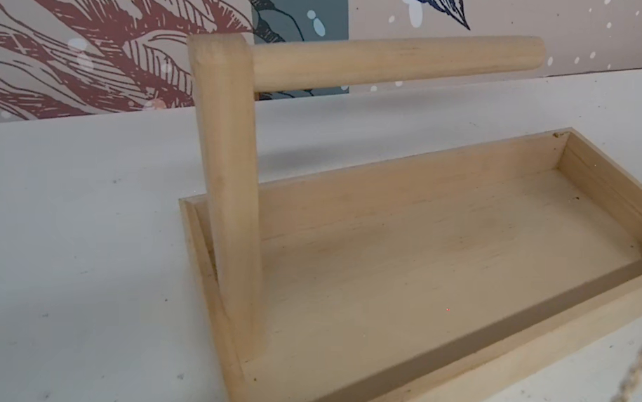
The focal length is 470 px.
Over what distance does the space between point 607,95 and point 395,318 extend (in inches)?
16.43

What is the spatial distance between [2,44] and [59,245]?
0.17m

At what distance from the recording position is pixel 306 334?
260mm

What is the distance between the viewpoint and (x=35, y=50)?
41.2cm

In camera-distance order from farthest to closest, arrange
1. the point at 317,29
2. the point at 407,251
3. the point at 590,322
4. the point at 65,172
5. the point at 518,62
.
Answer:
the point at 317,29
the point at 65,172
the point at 407,251
the point at 590,322
the point at 518,62

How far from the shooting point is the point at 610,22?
1.808ft

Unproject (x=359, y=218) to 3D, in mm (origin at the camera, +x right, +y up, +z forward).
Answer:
(28, -11, 316)

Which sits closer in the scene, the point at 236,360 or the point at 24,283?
the point at 236,360

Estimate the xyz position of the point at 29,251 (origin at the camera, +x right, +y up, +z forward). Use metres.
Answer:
(-0.149, -0.025, 0.309)

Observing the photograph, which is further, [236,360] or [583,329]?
[583,329]

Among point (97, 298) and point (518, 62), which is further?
point (97, 298)

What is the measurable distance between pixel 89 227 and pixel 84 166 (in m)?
0.06

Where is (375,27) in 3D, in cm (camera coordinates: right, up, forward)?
(5.7, 16.2, 47.3)

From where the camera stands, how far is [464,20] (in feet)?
1.63

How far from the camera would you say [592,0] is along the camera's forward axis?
526 mm

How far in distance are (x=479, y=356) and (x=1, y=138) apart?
347mm

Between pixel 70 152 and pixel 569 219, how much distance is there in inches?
14.00

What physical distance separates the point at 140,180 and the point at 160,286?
93 millimetres

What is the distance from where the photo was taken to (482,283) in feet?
0.93

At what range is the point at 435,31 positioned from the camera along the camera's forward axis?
49.3 cm

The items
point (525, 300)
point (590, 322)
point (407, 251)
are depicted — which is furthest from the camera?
point (407, 251)

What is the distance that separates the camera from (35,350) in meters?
0.26

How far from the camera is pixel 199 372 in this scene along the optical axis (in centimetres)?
24.9
